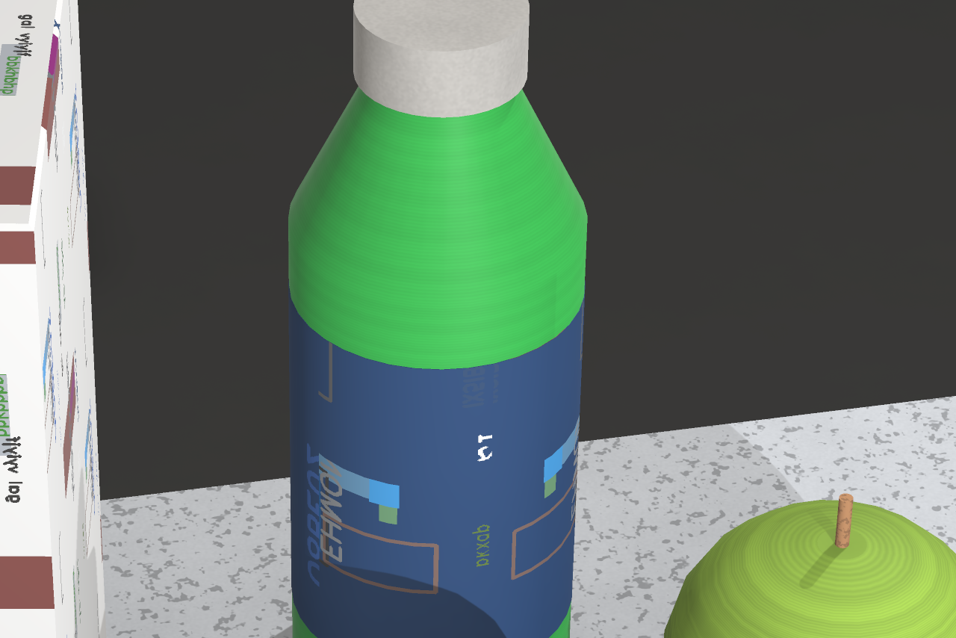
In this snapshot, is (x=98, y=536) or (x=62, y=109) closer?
(x=62, y=109)

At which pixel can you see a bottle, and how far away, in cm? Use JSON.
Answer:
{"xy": [435, 341], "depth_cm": 67.8}

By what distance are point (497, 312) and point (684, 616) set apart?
0.066 m

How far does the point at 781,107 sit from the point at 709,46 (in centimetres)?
8.5

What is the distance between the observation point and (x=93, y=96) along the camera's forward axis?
2.512m

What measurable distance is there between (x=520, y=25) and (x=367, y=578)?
0.110 metres

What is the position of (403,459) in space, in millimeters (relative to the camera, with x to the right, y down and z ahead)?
(-13, 25, 693)

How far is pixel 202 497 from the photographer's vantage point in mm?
793

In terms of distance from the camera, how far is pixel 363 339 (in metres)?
0.682

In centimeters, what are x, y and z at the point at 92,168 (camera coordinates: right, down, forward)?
(-23.9, -9.3, 244.4)

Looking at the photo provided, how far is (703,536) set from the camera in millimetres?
786

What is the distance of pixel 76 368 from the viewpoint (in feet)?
2.148

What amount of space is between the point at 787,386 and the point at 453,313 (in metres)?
1.605

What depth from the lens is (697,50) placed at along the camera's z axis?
2.574 m

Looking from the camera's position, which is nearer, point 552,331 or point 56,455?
point 56,455

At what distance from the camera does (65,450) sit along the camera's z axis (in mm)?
630

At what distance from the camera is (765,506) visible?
794 mm
